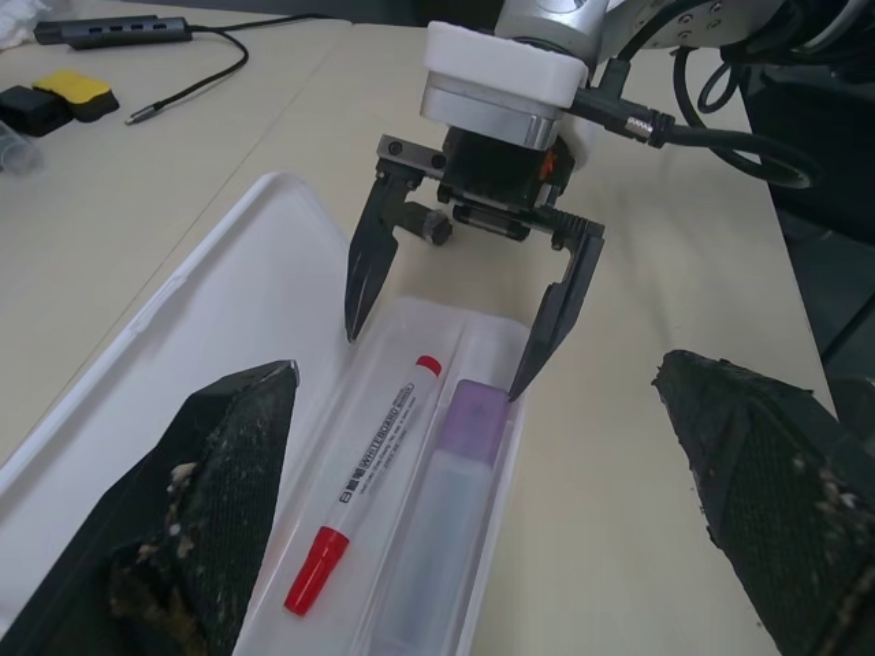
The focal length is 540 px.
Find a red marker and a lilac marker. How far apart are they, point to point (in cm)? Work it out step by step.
Red marker: at (335, 533), depth ≈ 21.5 cm
Lilac marker: at (420, 608), depth ≈ 20.3 cm
Gap across the image ≈ 4.2 cm
Depth gap = 21.5 - 20.3 = 1.2 cm
Total distance = √(gap across the image² + depth gap²) = √(4.2² + 1.2²) = 4.4 cm
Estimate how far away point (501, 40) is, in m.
0.142
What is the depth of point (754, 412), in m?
0.074
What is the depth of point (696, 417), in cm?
9.0
